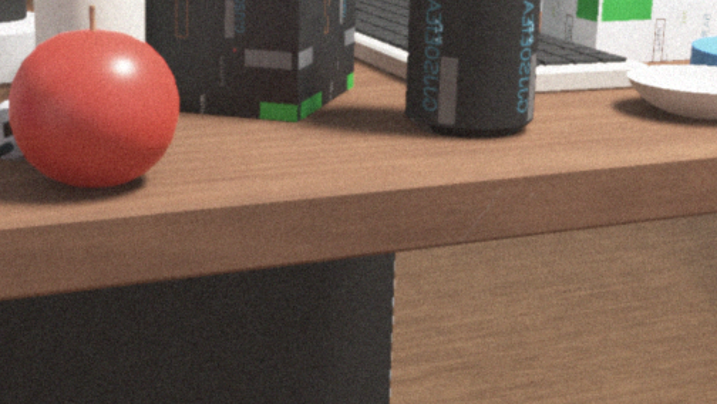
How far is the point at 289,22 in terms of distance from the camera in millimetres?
592

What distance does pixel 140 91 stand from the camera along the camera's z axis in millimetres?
457

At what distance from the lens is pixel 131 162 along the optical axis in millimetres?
465

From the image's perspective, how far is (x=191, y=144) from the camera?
1.828 ft
